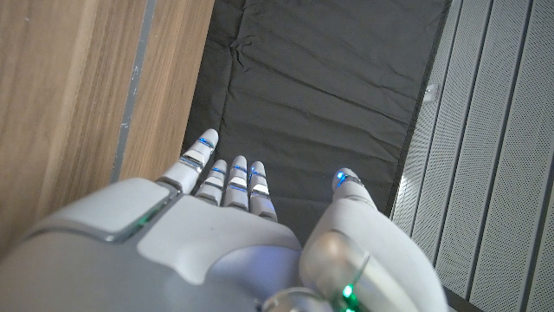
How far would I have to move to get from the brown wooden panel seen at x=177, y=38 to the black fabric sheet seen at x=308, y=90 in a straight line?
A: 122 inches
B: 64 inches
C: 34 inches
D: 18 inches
D
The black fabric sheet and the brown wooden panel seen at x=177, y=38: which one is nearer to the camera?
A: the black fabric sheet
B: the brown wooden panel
B
